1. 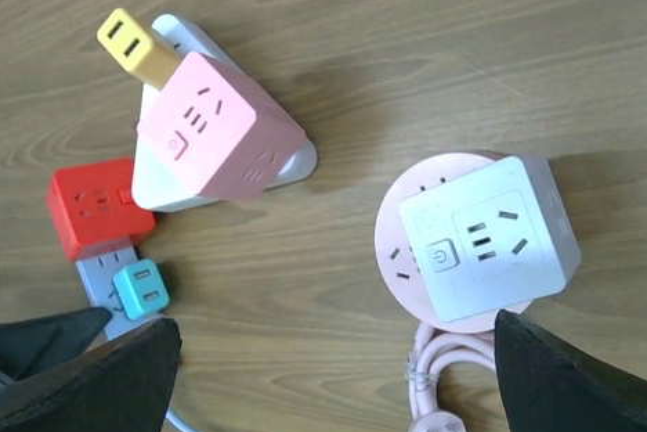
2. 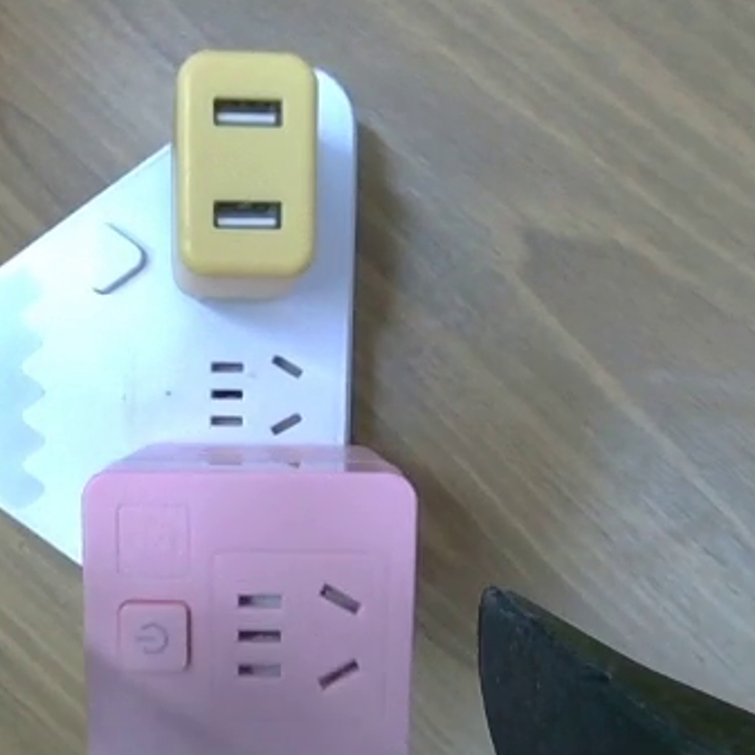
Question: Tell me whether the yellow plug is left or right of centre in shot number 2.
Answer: left

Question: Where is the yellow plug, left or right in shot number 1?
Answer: left

